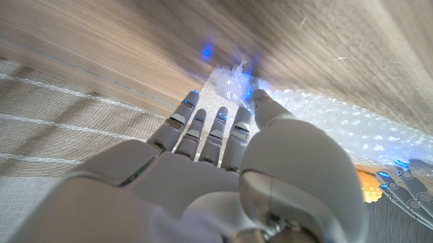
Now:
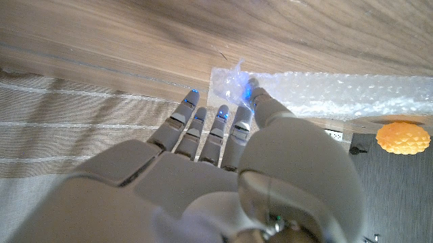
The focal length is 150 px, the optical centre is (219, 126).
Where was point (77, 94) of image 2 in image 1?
[44, 87]
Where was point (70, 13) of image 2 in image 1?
[48, 12]
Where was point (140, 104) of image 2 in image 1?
[116, 110]
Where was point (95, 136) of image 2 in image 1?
[55, 136]
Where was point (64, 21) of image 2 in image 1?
[40, 18]
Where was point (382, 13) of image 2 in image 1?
[341, 86]
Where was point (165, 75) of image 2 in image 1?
[147, 89]
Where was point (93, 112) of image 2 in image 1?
[58, 109]
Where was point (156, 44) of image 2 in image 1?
[140, 61]
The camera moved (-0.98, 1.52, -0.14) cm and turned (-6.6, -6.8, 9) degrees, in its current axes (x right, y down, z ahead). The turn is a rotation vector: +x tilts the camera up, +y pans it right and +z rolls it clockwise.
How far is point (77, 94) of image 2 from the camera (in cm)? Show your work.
In image 1: (44, 87)
Lens distortion: small
With the camera's turn undone = (44, 87) rotated by (6.6, 6.8, -9) degrees = (73, 98)
Parallax in x = 73 - 77 = -4 px, too small to triangulate
Estimated depth ~ 52.3 cm
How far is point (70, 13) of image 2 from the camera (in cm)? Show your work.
In image 1: (48, 12)
Lens distortion: small, but non-square pixels can throw off triangulation
Estimated depth ~ 16.2 cm
